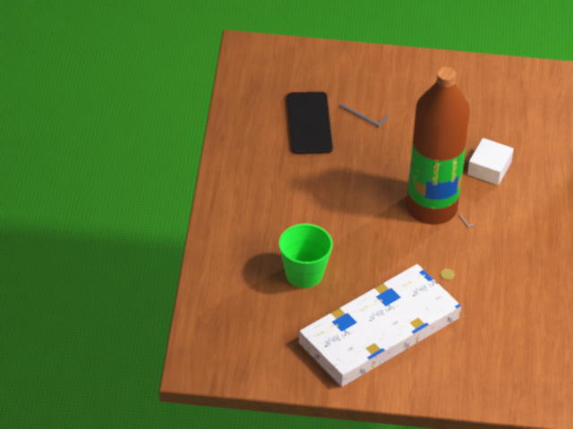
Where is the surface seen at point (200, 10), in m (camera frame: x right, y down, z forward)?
(-0.207, -0.496, 5.621)

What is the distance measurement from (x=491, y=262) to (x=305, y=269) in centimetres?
32.6

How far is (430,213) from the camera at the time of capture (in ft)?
12.751

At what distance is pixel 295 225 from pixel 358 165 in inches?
9.93

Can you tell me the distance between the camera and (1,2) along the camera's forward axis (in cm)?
561.9

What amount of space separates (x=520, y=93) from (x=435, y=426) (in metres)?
0.757

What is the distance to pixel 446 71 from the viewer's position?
371.1 cm

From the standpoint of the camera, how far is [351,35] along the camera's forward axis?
18.294 ft

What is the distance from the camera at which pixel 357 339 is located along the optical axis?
3691mm

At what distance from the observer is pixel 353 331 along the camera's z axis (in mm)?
3702

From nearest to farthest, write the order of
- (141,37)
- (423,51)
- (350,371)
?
1. (350,371)
2. (423,51)
3. (141,37)

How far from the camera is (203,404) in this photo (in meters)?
3.662

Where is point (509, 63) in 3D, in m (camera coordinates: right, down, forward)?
(0.403, -0.274, 4.182)

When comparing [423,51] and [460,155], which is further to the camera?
[423,51]

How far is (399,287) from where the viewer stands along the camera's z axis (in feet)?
12.362

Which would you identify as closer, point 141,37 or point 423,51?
point 423,51

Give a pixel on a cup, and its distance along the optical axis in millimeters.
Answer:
(305, 254), 3831 millimeters

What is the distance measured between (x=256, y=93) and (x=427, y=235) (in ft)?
1.450

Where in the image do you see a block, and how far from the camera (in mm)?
[490, 161], 3962 mm
